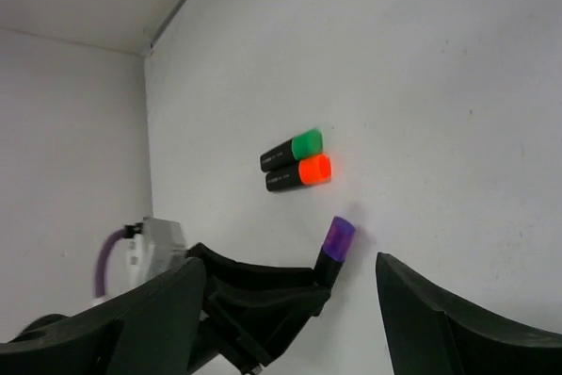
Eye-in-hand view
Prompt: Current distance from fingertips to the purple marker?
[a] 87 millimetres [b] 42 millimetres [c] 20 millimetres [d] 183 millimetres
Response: d

